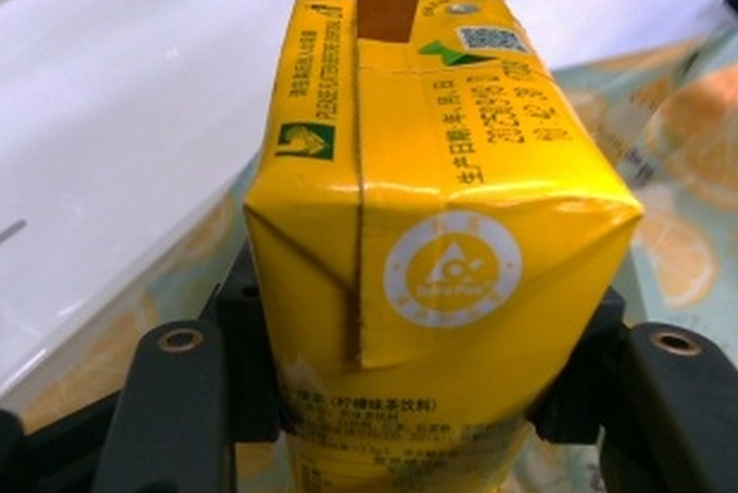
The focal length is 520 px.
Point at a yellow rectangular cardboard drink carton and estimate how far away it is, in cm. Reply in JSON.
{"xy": [443, 210], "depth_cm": 5.4}
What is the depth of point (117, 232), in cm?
20.9
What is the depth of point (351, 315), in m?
0.062
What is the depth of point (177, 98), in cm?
24.1
